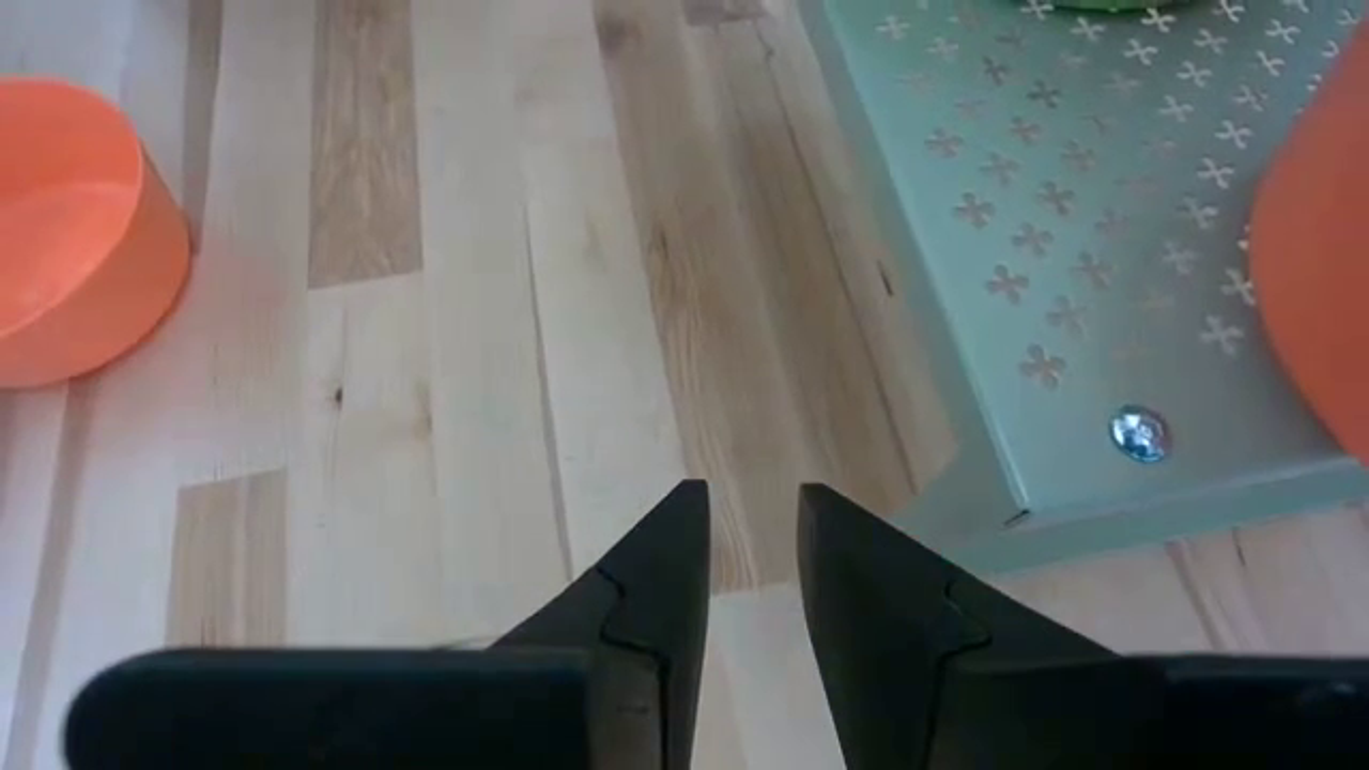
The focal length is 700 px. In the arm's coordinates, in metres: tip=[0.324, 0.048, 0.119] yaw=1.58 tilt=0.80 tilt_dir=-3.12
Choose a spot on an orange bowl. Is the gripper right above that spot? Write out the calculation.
Orange bowl: pixel (93, 223)
Spot straight below the gripper: (721, 622)
Error right in the image ≈ -0.254 m
Error up in the image ≈ 0.151 m
Image right, in the arm's axes = (cos(yaw), sin(yaw)) = (cos(1.58), sin(1.58)) = (-0.009, 1.000)
Image up, in the arm's axes = (-sin(yaw), cos(yaw)) = (-1.000, -0.009)
Move = error right × image right + error up × image up = -0.254 × (-0.009, 1.000) + 0.151 × (-1.000, -0.009) = (-0.149, -0.255) m
New position = tip + move = (0.324, 0.048) + (-0.149, -0.255) = (0.175, -0.207) m
Length of the move = √((-0.149)² + (-0.255)²) = 0.295 m
Lined up (within 0.02 m)? 0.295 ≥ 0.02, so no
